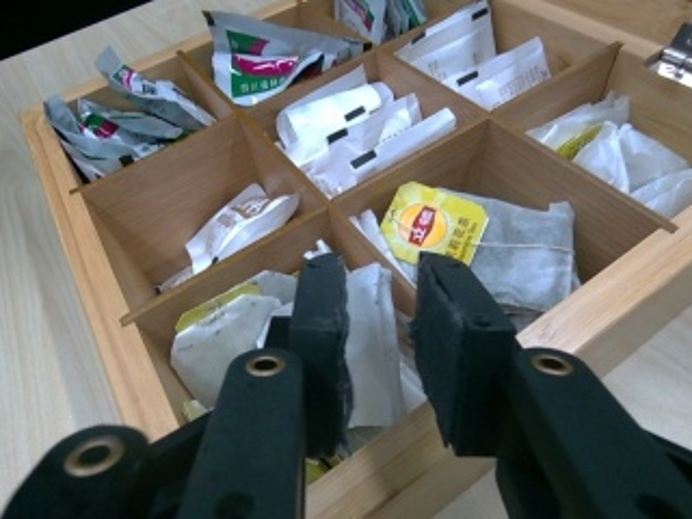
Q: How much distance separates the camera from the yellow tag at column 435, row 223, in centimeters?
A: 15.7 cm
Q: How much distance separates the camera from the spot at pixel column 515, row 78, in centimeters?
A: 20.8 cm
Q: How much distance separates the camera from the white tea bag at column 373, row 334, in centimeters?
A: 9.9 cm
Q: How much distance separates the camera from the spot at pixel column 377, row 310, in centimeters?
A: 9.7 cm
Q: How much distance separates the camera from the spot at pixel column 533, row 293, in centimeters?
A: 14.5 cm
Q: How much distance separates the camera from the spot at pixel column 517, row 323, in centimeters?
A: 14.8 cm
